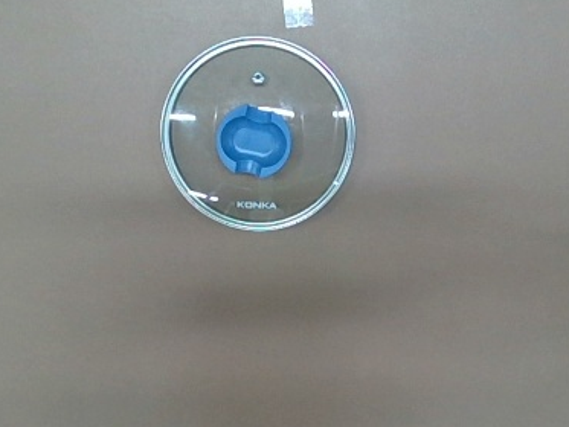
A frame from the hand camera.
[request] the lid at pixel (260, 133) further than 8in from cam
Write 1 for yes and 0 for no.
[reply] 1
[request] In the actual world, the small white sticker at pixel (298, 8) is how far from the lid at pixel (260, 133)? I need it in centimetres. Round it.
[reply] roughly 11cm
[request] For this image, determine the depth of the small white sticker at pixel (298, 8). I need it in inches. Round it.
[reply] roughly 20in
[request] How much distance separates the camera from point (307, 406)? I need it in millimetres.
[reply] roughly 595mm
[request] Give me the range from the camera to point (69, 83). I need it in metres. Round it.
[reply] roughly 0.52m
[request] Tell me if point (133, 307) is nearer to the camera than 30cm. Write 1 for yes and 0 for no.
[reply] 0
